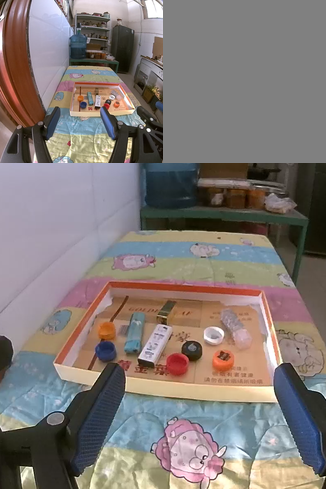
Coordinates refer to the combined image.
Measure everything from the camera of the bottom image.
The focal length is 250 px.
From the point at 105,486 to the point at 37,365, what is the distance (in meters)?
0.218

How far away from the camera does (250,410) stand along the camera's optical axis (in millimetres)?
284

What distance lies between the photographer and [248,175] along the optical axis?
5.960ft

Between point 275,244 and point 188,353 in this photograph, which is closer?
point 188,353

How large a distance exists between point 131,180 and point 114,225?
279 millimetres

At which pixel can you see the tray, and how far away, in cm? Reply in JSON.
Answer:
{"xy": [165, 386], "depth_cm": 29.4}

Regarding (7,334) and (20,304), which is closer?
(7,334)

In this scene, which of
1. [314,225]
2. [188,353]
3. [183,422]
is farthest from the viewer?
[314,225]

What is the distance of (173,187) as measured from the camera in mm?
1052

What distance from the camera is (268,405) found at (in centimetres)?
28.6

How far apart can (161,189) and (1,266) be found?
94.7 cm

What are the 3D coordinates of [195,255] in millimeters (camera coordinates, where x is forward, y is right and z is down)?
(653, 85, -186)

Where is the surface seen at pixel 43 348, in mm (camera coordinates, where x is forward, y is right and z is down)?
(389, -200, 41)

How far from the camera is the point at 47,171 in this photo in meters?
0.388

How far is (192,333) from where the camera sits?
0.396 metres

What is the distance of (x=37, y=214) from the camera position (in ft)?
1.292

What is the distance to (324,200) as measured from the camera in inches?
61.79

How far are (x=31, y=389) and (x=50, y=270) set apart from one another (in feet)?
0.821
